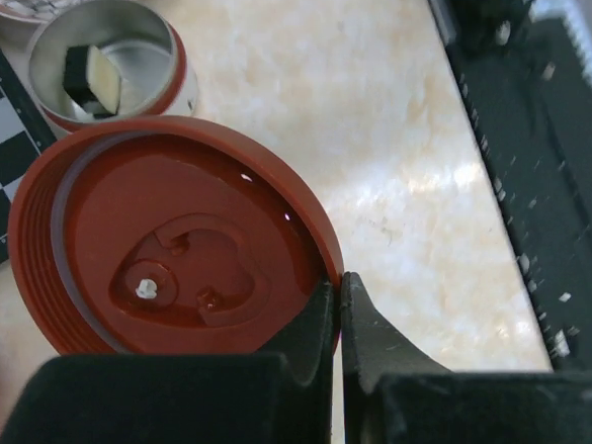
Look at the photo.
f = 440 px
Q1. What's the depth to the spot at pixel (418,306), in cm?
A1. About 32.7 centimeters.

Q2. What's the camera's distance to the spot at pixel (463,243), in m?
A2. About 0.338 meters.

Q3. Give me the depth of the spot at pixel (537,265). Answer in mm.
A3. About 326 millimeters.

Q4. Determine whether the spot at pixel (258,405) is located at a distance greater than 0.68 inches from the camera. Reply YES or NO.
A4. YES.

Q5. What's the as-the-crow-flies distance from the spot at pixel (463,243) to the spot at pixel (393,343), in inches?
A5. About 10.9 inches.

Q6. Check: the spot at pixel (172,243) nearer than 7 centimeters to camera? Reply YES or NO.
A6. NO.

